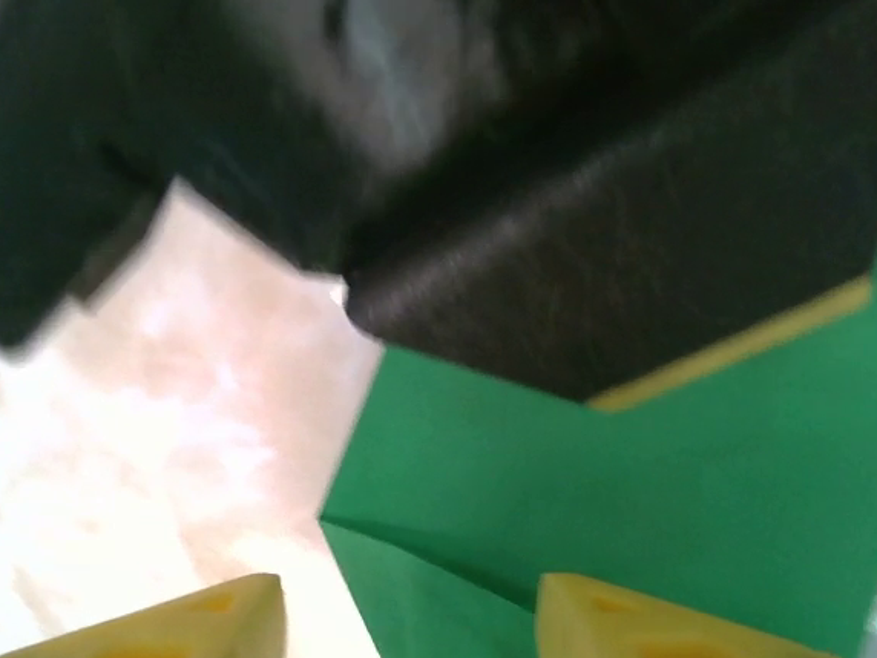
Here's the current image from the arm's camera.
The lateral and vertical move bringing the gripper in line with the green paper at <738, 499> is 6 centimetres to the right and 1 centimetre up.
